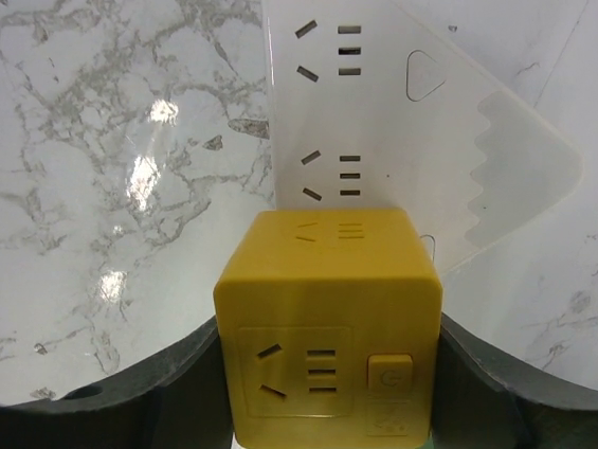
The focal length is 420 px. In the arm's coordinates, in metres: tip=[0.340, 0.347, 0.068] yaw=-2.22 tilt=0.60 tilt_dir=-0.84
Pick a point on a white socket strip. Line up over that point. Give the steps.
White socket strip: at (386, 119)
Going straight down, the gripper lands at: (331, 312)
Error right in the image ≈ 0.022 m
Error up in the image ≈ 0.067 m
Image right, in the arm's axes = (cos(yaw), sin(yaw)) = (cos(-2.22), sin(-2.22)) = (-0.605, -0.797)
Image up, in the arm's axes = (-sin(yaw), cos(yaw)) = (0.797, -0.605)
Move = error right · image right + error up · image up = 0.022 · (-0.605, -0.797) + 0.067 · (0.797, -0.605) = (0.040, -0.058) m
Goal = tip + move = (0.340, 0.347) + (0.040, -0.058) = (0.380, 0.289) m
Distance to move = √(0.040² + (-0.058)²) = 0.070 m
Lined up before moving (within 0.02 m)? 0.070 ≥ 0.02, so no
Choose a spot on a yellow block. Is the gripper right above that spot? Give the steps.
Yellow block: at (328, 295)
Going straight down, the gripper lands at: (331, 312)
Error right in the image ≈ -0.006 m
Error up in the image ≈ 0.022 m
Image right, in the arm's axes = (cos(yaw), sin(yaw)) = (cos(-2.22), sin(-2.22)) = (-0.605, -0.797)
Image up, in the arm's axes = (-sin(yaw), cos(yaw)) = (0.797, -0.605)
Move = error right · image right + error up · image up = -0.006 · (-0.605, -0.797) + 0.022 · (0.797, -0.605) = (0.021, -0.009) m
Goal = tip + move = (0.340, 0.347) + (0.021, -0.009) = (0.361, 0.338) m
Distance to move = √(0.021² + (-0.009)²) = 0.023 m
Lined up (within 0.02 m)? 0.023 ≥ 0.02, so no
